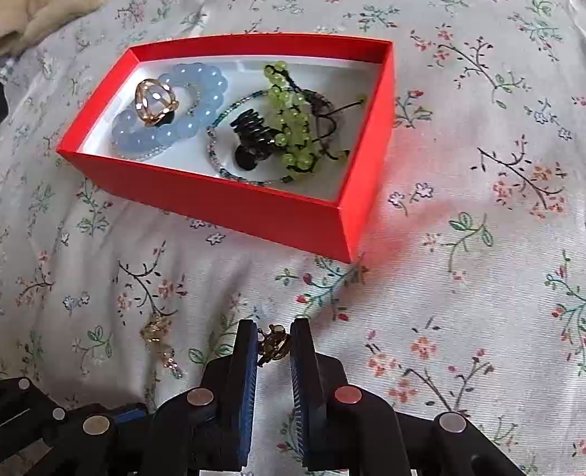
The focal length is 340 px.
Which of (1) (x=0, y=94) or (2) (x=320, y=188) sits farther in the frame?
(1) (x=0, y=94)

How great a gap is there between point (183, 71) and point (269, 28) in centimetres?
9.8

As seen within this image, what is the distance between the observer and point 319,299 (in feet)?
0.512

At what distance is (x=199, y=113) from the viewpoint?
168 millimetres

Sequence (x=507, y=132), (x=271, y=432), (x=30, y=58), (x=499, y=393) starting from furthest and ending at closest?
(x=30, y=58) → (x=507, y=132) → (x=271, y=432) → (x=499, y=393)

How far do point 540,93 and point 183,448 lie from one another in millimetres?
249

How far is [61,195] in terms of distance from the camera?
22.7 cm

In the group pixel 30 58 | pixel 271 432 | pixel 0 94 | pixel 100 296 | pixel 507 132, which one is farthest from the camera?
pixel 0 94

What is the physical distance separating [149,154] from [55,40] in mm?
454

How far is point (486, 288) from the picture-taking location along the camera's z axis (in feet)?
0.435

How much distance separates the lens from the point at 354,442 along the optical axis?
0.221 ft

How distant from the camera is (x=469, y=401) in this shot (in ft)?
0.388

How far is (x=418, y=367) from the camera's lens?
0.130 m

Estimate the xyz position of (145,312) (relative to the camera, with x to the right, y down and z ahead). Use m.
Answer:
(-0.083, 0.042, 0.176)

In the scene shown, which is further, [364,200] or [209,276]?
[209,276]

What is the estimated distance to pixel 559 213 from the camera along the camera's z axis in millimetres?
133

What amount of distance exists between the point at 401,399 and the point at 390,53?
0.498 feet

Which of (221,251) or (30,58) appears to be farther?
(30,58)

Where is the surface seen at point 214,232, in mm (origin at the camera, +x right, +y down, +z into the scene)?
(-43, -3, 185)

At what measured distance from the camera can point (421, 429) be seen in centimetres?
7.0

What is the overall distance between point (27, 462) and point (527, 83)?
42.9 cm

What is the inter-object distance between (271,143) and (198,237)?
2.83 inches

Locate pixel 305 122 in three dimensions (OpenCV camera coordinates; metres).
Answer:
(0.006, -0.051, 0.145)
